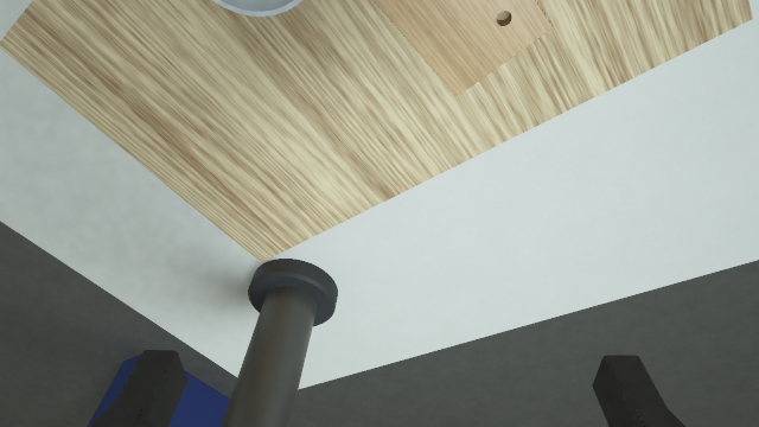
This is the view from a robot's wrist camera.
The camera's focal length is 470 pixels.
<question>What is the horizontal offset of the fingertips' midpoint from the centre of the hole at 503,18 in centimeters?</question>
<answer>About 5 cm</answer>
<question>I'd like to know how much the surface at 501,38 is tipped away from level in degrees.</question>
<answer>About 0 degrees</answer>
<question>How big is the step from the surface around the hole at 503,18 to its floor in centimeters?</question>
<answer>About 1 cm</answer>
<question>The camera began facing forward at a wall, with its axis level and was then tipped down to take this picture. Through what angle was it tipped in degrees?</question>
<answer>About 48 degrees</answer>
